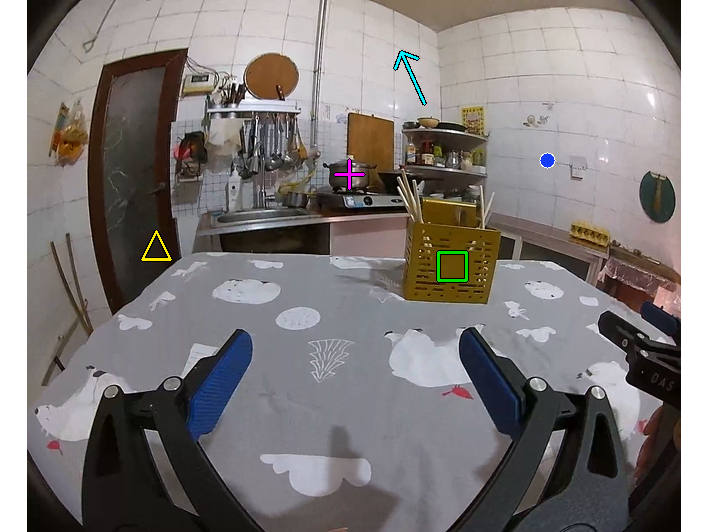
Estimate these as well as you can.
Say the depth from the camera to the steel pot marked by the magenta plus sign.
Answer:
4.5 feet.
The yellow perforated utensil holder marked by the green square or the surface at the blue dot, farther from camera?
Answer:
The surface at the blue dot.
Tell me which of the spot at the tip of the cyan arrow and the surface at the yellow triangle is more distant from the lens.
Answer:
The spot at the tip of the cyan arrow.
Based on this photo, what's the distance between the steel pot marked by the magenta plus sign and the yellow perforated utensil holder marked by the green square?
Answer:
3.7 feet.
